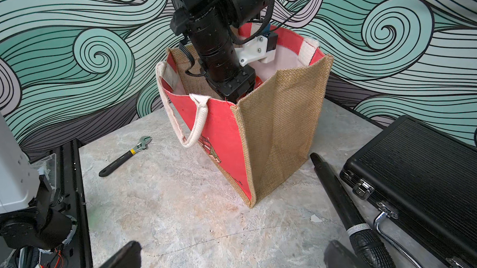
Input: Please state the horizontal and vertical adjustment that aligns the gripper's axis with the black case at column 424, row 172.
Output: 14.0 inches right, then 4.1 inches down.
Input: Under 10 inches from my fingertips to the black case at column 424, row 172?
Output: Nope.
